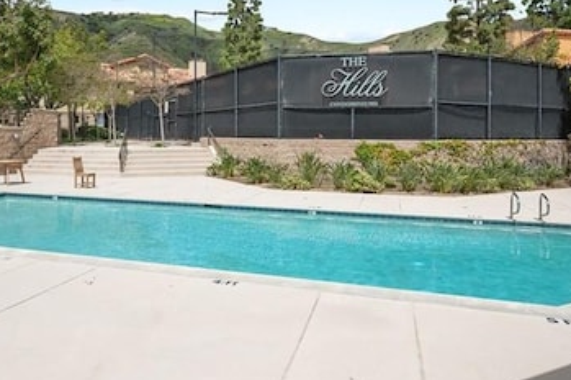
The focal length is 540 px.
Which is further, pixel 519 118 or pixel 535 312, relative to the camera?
pixel 519 118

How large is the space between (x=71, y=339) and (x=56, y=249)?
482 cm

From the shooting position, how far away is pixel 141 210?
41.3 feet

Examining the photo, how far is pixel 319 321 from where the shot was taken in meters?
4.97

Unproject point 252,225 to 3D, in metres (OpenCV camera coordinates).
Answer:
(-0.70, 0.70, 11.21)

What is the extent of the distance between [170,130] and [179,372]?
25.8 m

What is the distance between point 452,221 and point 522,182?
560 cm

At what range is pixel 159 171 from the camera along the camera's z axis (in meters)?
18.6

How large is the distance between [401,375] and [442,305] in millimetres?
1776

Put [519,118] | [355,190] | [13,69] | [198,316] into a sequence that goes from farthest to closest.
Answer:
[13,69] > [519,118] > [355,190] > [198,316]

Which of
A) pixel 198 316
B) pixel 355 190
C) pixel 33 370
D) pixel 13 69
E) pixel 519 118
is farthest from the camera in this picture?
pixel 13 69

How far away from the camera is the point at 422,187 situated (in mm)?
15020

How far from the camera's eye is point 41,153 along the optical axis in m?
19.9

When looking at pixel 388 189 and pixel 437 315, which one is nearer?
pixel 437 315

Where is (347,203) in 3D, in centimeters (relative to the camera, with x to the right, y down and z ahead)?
(135, 28, 1262)

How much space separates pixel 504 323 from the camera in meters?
5.16

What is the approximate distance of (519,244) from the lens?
9.76 meters

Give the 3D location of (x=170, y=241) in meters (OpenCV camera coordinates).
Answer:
(-2.07, 0.91, 9.66)

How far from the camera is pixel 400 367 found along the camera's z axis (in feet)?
13.5

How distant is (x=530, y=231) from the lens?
10583 mm

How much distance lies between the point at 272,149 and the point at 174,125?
12.2 m

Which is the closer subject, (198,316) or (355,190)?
(198,316)

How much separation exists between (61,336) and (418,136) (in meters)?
13.3
